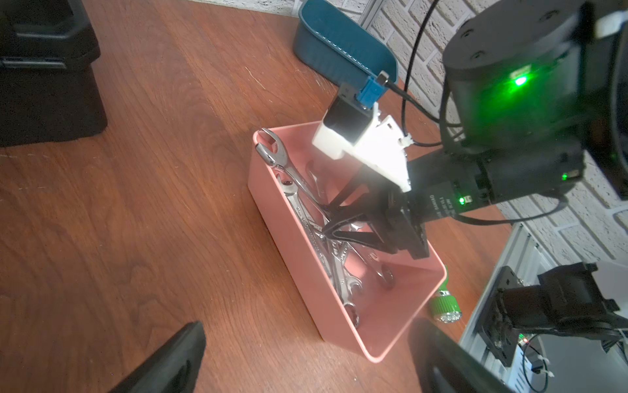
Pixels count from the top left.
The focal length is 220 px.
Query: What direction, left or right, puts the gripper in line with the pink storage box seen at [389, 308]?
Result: right
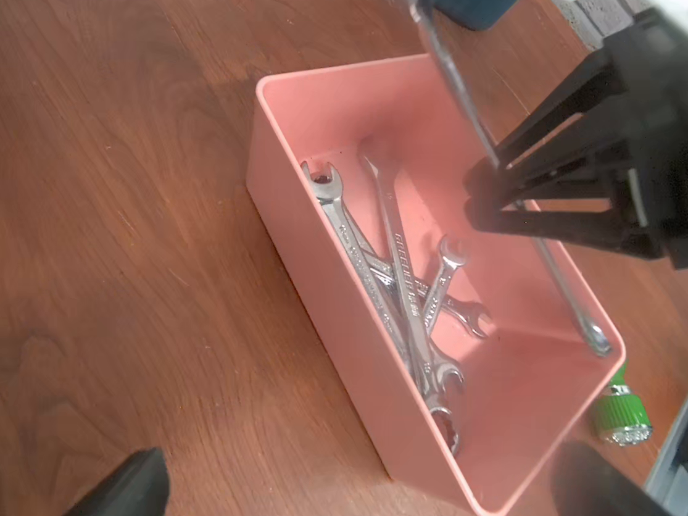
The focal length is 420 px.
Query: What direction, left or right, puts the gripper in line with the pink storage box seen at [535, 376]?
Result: right
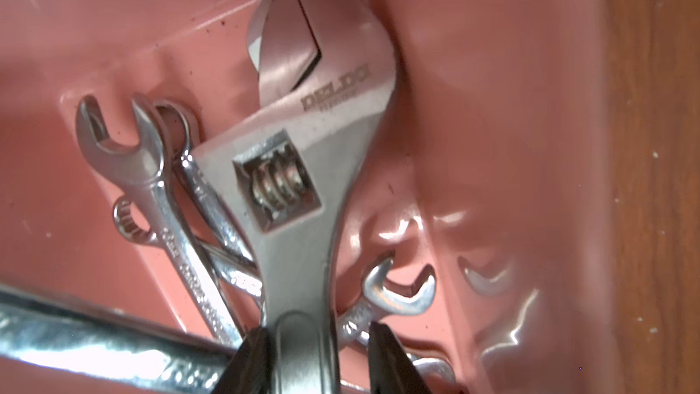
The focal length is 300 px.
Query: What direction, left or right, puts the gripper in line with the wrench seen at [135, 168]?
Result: left
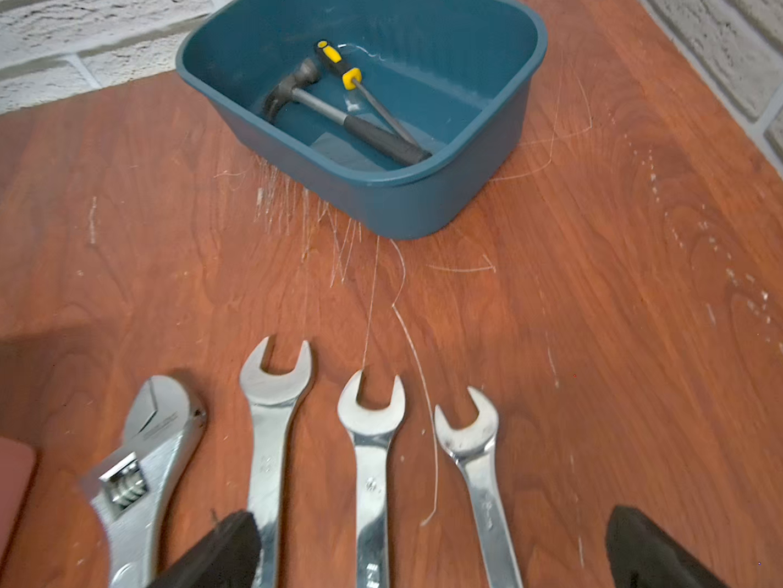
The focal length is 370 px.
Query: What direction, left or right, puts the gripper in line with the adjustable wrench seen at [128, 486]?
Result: left
